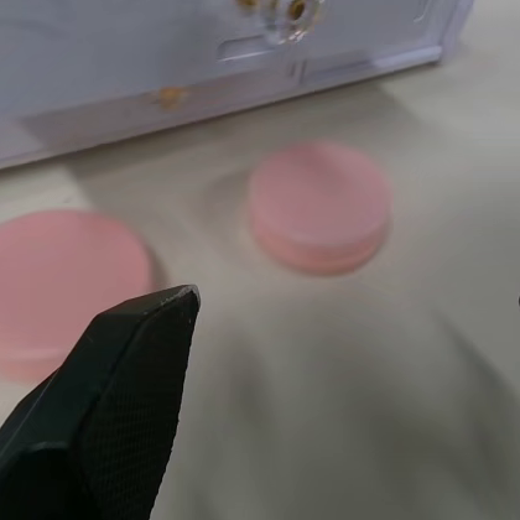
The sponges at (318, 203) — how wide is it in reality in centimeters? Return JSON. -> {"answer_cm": 5.3}
